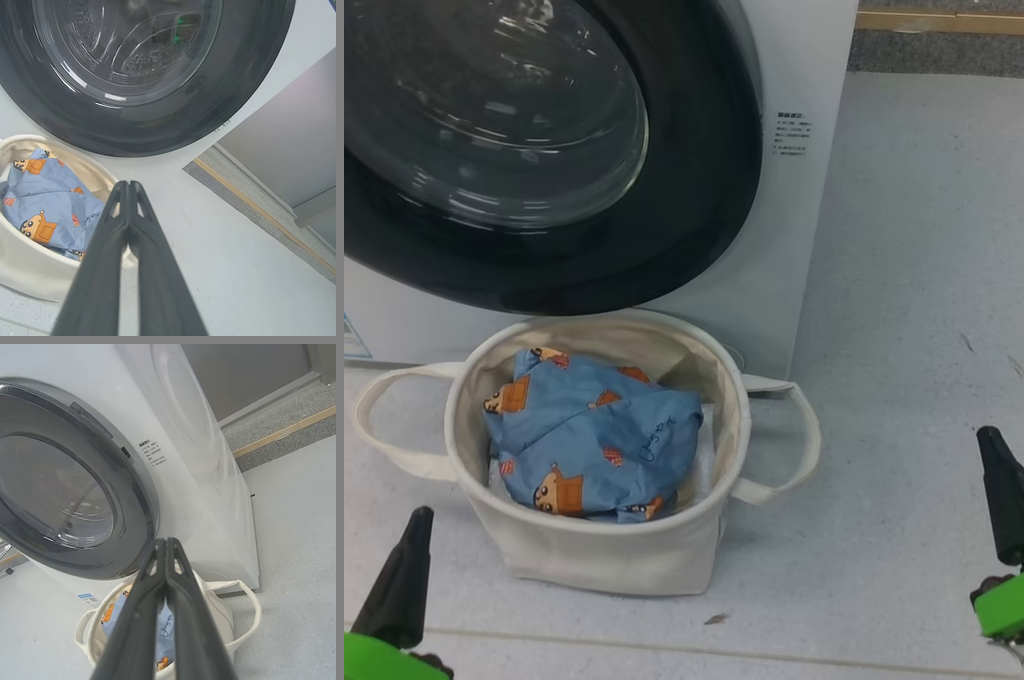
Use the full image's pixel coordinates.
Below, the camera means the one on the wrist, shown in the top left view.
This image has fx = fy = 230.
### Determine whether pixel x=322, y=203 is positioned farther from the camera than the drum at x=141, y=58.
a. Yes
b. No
a

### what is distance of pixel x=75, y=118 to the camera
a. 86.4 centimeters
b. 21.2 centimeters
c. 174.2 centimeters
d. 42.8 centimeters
d

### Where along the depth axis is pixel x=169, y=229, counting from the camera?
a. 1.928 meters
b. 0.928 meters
b

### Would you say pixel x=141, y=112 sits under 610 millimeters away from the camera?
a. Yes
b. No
a

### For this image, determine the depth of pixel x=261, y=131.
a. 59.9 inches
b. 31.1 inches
a

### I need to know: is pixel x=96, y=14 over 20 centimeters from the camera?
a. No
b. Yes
b

